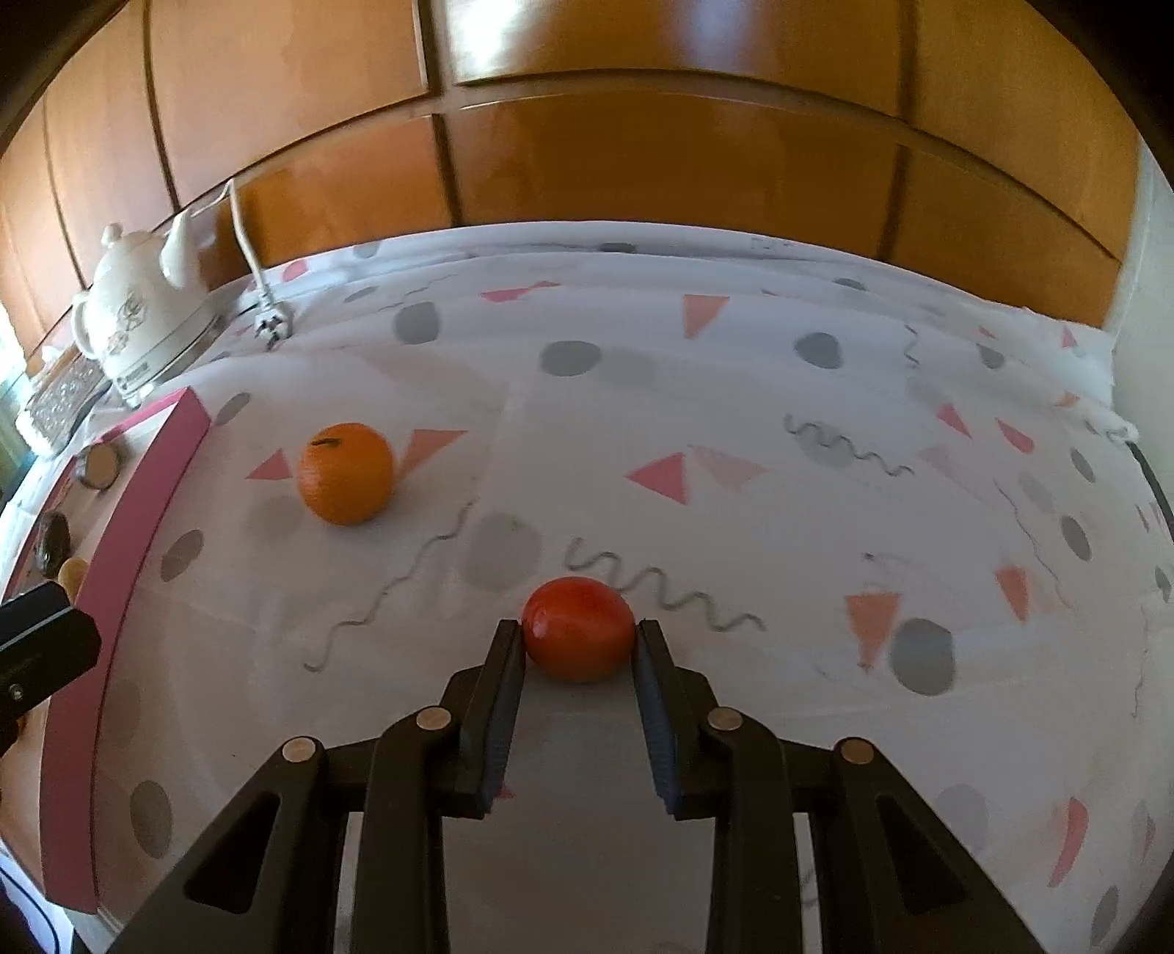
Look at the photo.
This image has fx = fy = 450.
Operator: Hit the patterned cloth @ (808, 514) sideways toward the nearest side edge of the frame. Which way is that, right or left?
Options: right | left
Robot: right
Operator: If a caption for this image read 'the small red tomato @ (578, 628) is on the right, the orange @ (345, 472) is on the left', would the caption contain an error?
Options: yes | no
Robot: no
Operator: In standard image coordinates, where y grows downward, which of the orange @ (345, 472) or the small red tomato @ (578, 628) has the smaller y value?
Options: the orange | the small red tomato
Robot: the orange
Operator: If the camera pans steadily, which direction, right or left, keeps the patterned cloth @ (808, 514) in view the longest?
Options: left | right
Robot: right
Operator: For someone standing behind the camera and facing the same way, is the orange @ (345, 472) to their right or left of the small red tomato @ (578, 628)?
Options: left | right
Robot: left
